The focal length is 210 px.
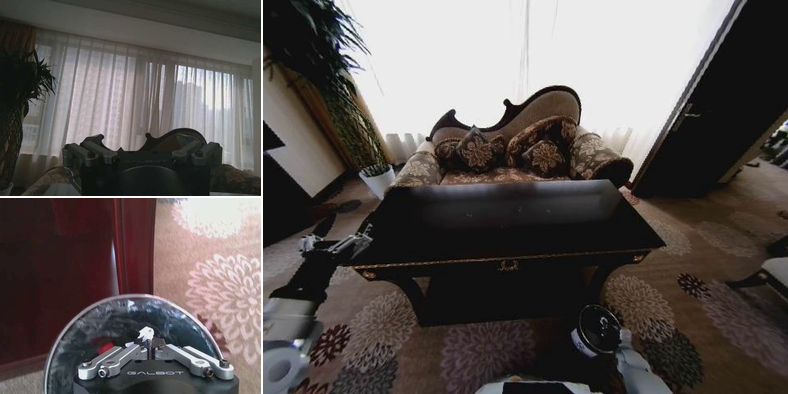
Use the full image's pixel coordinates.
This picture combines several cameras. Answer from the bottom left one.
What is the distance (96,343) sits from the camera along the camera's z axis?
0.340 m

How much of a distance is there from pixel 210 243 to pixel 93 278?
53.8 centimetres

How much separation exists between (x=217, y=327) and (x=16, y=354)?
21.13 inches

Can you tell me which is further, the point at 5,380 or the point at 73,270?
the point at 73,270

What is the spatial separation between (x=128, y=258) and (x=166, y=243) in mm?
501

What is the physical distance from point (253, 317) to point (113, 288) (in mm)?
446

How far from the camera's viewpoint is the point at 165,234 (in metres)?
0.869

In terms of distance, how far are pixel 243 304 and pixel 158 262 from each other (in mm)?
327

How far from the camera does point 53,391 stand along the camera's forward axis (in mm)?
244

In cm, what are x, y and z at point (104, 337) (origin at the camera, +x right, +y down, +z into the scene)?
(-4.4, 7.0, 34.8)

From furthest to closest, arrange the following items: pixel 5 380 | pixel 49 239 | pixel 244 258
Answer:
pixel 244 258
pixel 49 239
pixel 5 380

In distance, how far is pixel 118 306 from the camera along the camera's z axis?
0.323m

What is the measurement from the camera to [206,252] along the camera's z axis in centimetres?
81.0

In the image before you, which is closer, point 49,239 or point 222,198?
point 49,239

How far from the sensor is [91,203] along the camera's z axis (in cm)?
65.5

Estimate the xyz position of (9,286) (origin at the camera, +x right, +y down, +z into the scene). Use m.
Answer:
(-0.333, -0.027, 0.575)

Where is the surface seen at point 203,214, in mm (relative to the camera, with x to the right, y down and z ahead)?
(357, -402, 983)

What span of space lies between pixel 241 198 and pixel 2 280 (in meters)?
1.202

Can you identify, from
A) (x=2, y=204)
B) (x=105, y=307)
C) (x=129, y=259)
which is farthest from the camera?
(x=2, y=204)

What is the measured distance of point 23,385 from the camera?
492mm

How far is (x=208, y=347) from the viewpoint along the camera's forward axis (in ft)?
0.926

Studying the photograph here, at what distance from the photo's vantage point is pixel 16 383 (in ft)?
1.620

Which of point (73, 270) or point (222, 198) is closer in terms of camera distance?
point (73, 270)
